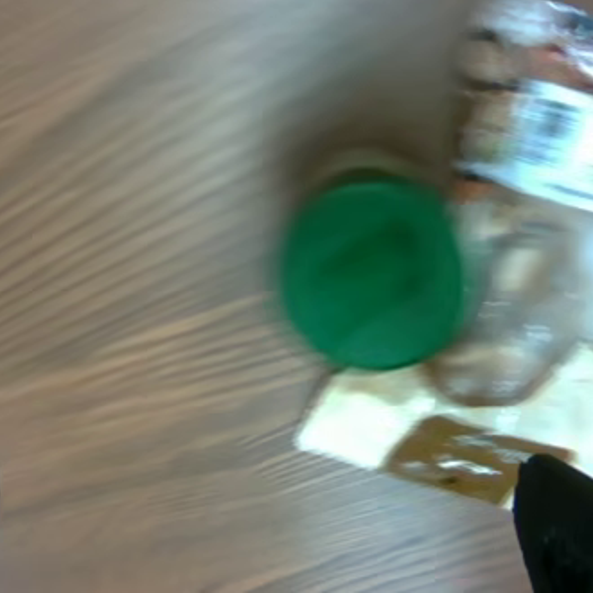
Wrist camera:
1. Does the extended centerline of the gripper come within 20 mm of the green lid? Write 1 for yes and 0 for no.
0
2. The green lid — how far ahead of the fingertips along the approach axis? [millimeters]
97
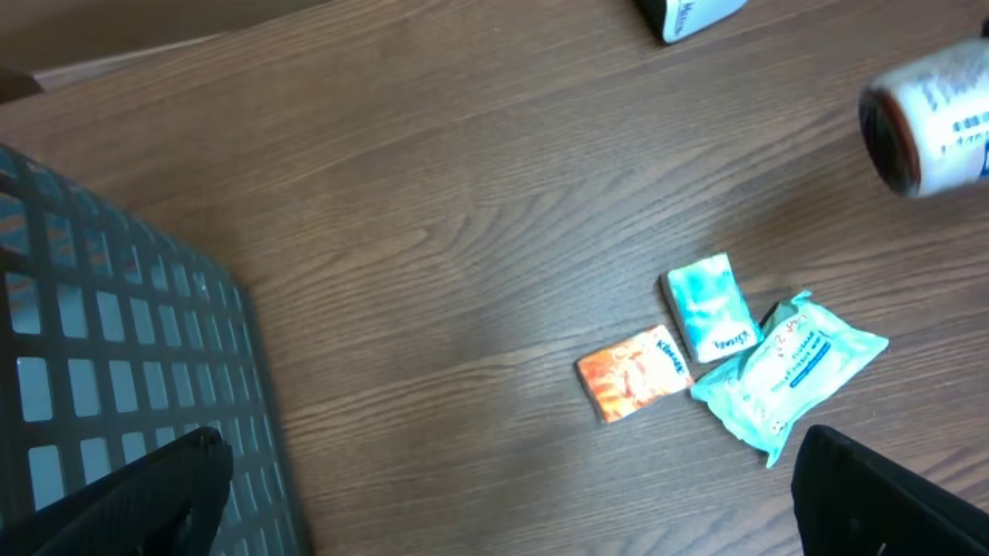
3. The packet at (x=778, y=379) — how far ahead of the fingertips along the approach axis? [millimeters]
227
